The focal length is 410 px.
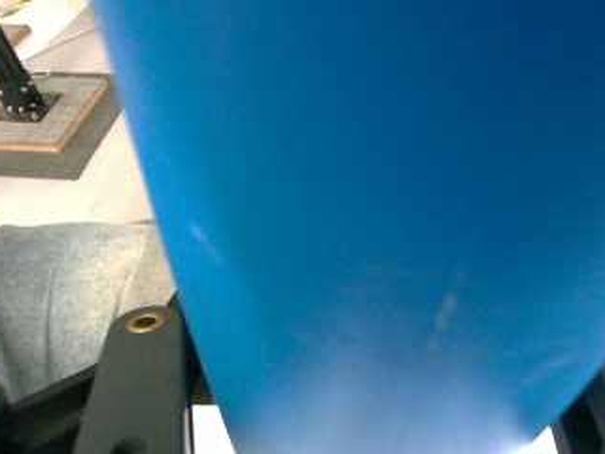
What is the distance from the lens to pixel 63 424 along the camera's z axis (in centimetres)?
7.1

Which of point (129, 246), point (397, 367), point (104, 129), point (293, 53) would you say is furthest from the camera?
point (104, 129)

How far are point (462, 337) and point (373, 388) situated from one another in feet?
0.052

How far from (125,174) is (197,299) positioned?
3.872 ft

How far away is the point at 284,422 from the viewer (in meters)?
0.069

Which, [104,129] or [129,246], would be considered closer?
[129,246]

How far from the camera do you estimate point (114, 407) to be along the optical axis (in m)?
0.062

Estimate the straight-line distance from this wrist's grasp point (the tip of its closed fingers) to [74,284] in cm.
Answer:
29.8

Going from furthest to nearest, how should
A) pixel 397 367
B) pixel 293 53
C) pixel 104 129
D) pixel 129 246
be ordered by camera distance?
pixel 104 129 > pixel 129 246 > pixel 397 367 > pixel 293 53

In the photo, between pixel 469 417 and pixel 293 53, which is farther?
pixel 469 417

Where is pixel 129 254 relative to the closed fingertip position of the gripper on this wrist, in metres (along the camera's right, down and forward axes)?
(-0.161, 0.017, 0.246)

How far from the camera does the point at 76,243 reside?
35.8 centimetres

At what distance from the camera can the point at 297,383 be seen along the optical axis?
0.202 ft

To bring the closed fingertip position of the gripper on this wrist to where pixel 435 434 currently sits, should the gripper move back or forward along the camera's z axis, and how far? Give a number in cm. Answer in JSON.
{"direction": "back", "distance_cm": 4.5}

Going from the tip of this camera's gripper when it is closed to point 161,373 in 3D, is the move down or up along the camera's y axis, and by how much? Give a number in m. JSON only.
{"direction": "down", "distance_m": 0.018}

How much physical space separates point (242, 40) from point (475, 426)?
68 mm

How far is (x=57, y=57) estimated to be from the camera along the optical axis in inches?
56.41

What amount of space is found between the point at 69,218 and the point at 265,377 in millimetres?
1122

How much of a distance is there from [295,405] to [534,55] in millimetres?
57

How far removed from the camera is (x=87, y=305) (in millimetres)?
329

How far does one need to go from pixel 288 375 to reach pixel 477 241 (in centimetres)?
3.4

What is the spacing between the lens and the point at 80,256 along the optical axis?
0.349 m

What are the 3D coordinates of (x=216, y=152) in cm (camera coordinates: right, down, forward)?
(-0.8, -0.7, 4.0)

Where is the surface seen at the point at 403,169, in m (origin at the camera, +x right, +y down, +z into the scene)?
(0.010, -0.005, 0.039)

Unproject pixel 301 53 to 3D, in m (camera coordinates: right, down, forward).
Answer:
(0.000, -0.014, 0.033)

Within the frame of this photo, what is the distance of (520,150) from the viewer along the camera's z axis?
0.120ft
